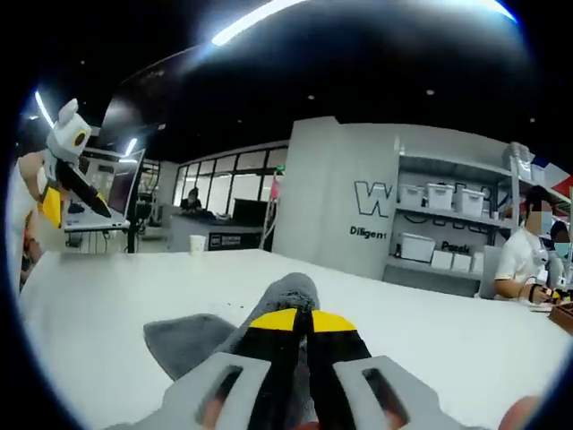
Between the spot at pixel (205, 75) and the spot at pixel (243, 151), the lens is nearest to the spot at pixel (205, 75).
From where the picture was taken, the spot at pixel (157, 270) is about 0.5m away.
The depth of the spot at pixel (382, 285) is 0.7m.
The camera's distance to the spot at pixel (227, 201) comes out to 4.5m.
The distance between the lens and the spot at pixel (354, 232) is 2.5m.
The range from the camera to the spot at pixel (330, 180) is 2.7m.
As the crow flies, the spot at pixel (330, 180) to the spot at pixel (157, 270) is 2.5m.
